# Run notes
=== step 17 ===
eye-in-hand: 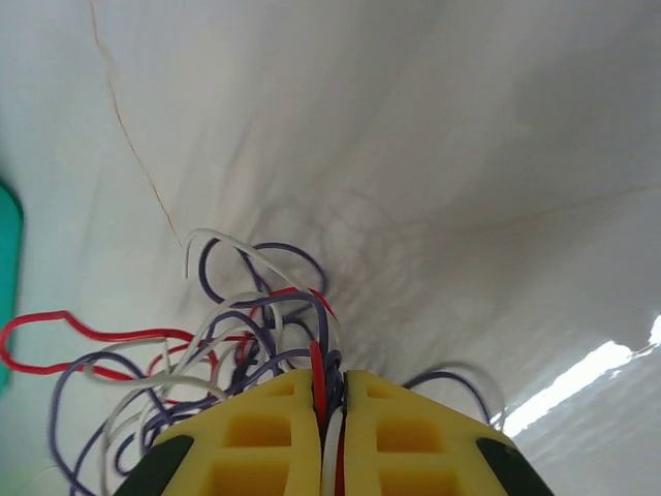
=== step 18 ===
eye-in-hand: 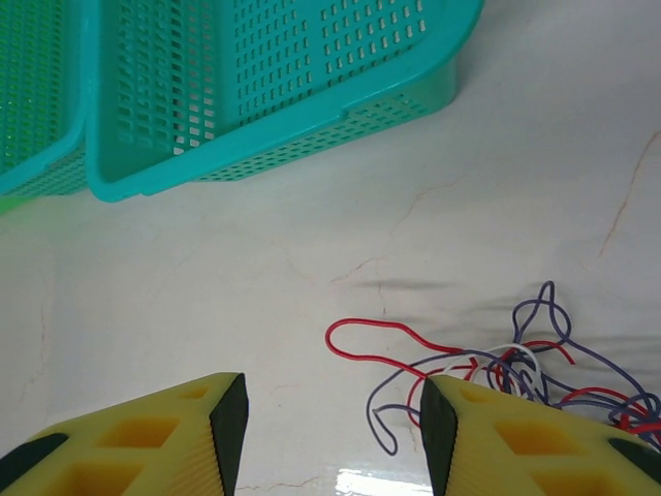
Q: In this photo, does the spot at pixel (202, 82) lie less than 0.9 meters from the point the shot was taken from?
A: Yep.
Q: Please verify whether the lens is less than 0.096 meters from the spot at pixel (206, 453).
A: Yep.
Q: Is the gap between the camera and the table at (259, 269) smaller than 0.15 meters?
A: Nope.
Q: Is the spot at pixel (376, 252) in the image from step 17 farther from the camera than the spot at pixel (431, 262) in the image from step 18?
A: Nope.
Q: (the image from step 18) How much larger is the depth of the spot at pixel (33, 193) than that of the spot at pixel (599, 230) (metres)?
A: 0.23 meters.
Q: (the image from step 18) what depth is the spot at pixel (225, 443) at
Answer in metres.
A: 0.08 meters.
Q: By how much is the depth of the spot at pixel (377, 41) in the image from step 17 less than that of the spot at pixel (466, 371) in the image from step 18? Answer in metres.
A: 0.12 meters.
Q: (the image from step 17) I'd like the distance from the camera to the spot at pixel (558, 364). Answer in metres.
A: 0.11 meters.
